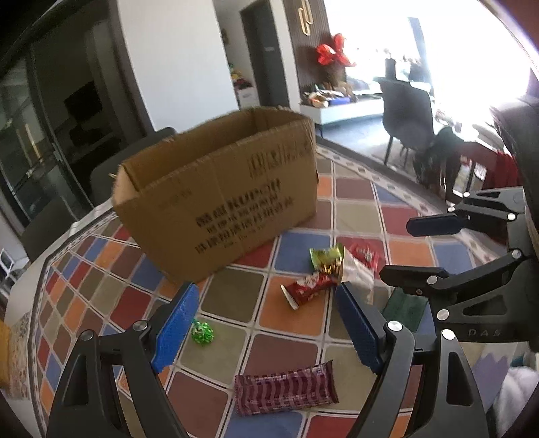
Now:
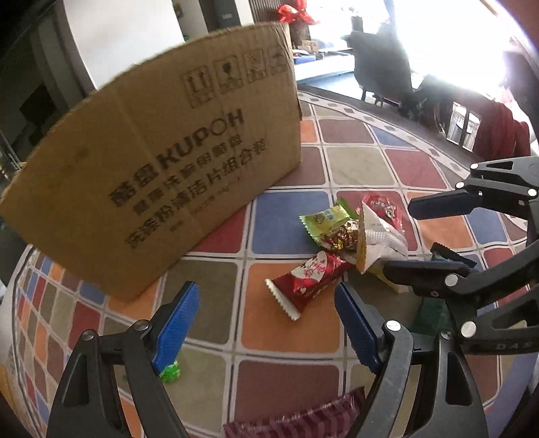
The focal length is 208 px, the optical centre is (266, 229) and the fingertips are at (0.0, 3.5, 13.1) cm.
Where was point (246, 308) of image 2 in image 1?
[265, 302]
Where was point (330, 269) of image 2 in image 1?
[320, 282]
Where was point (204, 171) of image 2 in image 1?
[252, 214]
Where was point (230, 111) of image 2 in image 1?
[272, 180]
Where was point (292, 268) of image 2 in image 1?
[297, 280]
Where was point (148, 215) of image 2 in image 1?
[214, 235]
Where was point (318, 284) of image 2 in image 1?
[312, 290]
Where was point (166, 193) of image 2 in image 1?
[228, 224]
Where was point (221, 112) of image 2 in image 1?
[267, 180]
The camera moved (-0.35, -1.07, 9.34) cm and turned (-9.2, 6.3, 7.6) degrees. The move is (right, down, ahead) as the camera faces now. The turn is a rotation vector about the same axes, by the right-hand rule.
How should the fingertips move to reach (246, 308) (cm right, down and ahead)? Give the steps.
Same point in image 1: (265, 302)
Lens distortion: small
With the camera's turn undone = (265, 302) rotated by (9.2, -6.3, -7.6) degrees = (250, 267)
Disparity in y = 267 - 308 = -41 px
Pixels from centre = 267 - 229 = 38 px
Depth = (focal length * move down - pixels from centre * move ahead) / disparity = (208 * (-1.07) - 38 * 9.34) / (-41) = (-222.56 - 354.92) / (-41) = -577.48 / (-41) = 14.1 cm
Right of the camera: about -1.4 cm
Down from the camera: about 5.7 cm
From the fingertips = (right, down, depth) - fingertips = (-1.4, 5.7, 14.1) - (0.0, 3.5, 13.1) = (-1.4, 2.2, 1.0) cm
Between the fingers? no
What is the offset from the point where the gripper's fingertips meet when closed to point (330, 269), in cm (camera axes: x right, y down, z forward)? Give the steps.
Same point in image 1: (320, 282)
Lens distortion: small
With the camera's turn undone = (320, 282) rotated by (9.2, -6.3, -7.6) degrees = (299, 241)
Disparity in x = 299 - 330 = -31 px
Pixels from centre = 299 - 266 = 33 px
Depth = (focal length * move right - pixels from centre * move ahead) / disparity = (208 * (-0.35) - 33 * 9.34) / (-31) = (-72.8 - 308.22) / (-31) = -381.02 / (-31) = 12.3 cm
Right of the camera: about 3.9 cm
Down from the camera: about 2.5 cm
From the fingertips = (right, down, depth) - fingertips = (3.9, 2.5, 12.3) - (0.0, 3.5, 13.1) = (3.9, -1.0, -0.8) cm
Between the fingers? maybe
